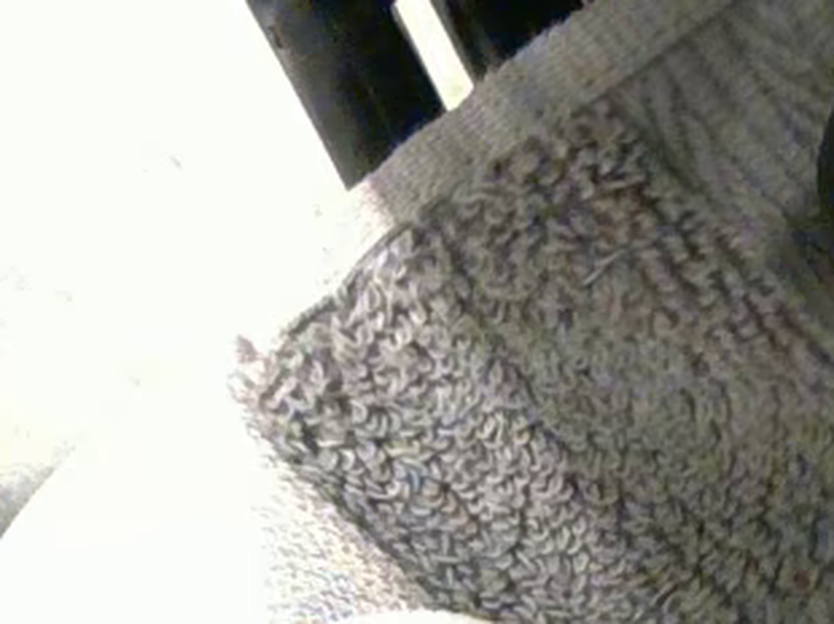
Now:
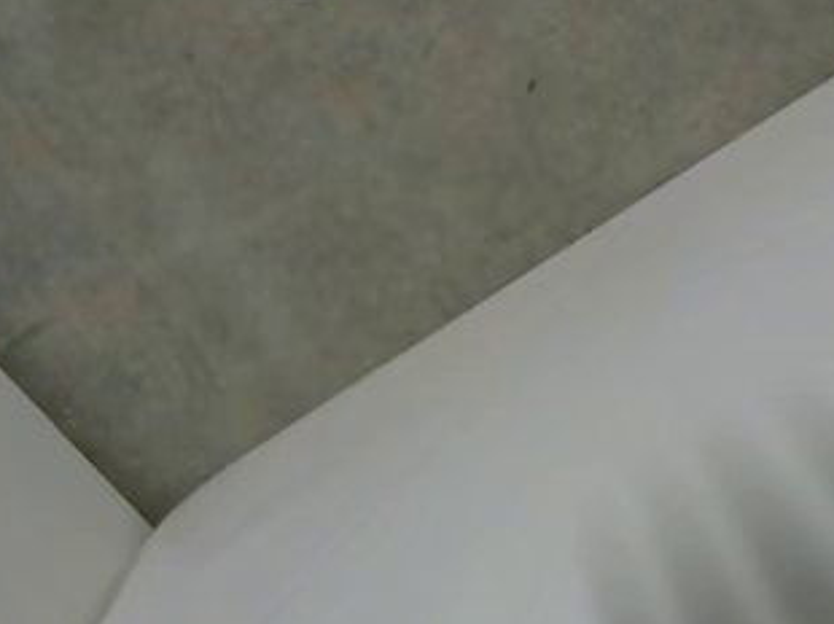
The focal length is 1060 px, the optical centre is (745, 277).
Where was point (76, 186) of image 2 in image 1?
out of view
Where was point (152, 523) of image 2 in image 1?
out of view
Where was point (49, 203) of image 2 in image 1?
out of view
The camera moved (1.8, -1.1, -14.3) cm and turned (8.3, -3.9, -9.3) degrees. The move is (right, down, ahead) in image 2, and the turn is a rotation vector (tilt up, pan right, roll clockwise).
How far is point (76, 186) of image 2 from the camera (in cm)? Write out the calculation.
In image 1: out of view, so can't triangulate
Depth by eye ≈ 62.4 cm
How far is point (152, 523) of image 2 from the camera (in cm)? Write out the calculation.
In image 1: out of view, so can't triangulate
Depth by eye ≈ 68.1 cm
